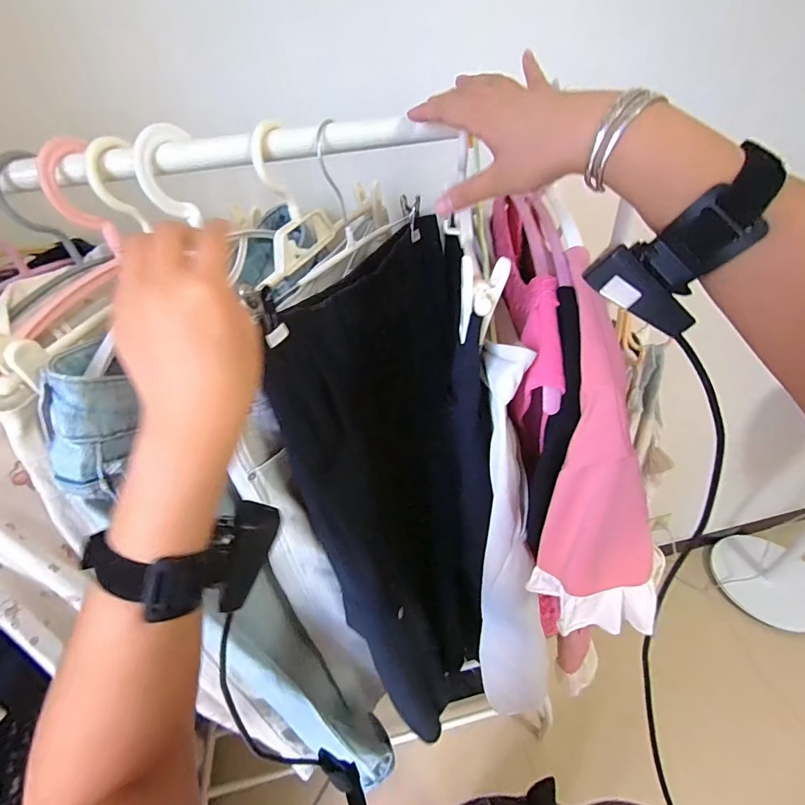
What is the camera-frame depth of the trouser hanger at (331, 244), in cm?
36.2
